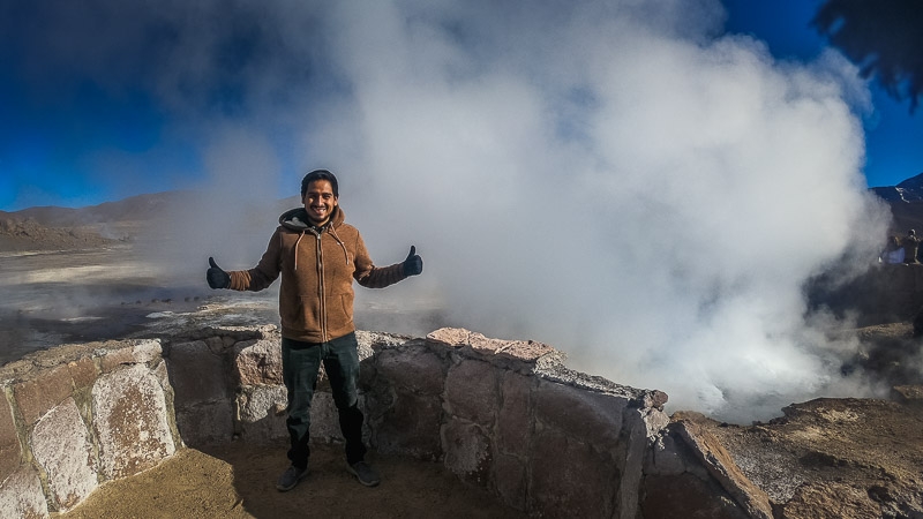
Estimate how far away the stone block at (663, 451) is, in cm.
177.0
